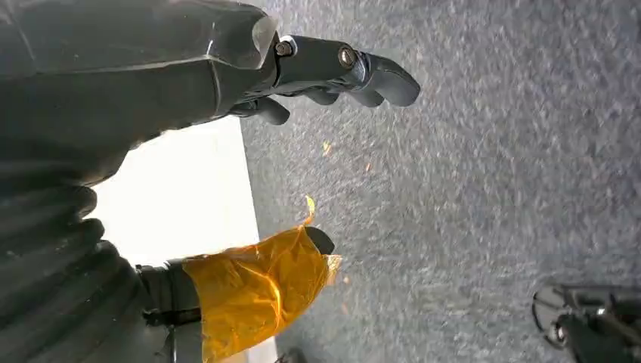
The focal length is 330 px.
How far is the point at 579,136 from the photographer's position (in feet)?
1.568

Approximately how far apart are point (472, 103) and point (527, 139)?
12.7cm

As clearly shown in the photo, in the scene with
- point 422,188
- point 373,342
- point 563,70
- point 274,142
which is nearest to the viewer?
point 563,70

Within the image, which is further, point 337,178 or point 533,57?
point 337,178

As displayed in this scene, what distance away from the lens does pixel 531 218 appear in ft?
1.767

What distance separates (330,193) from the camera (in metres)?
1.029

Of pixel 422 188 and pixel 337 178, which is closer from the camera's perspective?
pixel 422 188

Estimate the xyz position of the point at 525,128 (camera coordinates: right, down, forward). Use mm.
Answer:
(336, -91, 540)

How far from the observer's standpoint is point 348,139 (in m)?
0.938

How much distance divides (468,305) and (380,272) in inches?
9.89

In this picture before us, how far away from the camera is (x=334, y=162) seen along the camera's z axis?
1003mm

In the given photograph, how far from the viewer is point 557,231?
50.7cm

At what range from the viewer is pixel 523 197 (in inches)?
21.57

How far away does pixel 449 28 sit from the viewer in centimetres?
65.1

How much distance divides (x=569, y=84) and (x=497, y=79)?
0.375 ft

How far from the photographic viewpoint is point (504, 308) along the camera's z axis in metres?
0.582

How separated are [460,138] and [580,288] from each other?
1.038ft

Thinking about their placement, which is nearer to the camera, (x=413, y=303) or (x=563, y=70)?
(x=563, y=70)

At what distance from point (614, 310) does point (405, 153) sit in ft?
1.498

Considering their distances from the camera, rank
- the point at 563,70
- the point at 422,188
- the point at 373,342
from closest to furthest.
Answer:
the point at 563,70 < the point at 422,188 < the point at 373,342

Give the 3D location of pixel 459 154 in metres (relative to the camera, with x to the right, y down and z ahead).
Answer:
(0.268, -0.057, 0.645)

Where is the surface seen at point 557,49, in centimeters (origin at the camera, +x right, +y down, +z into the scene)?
(36.0, -20.7, 49.7)

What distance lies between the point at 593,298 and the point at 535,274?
8.0cm
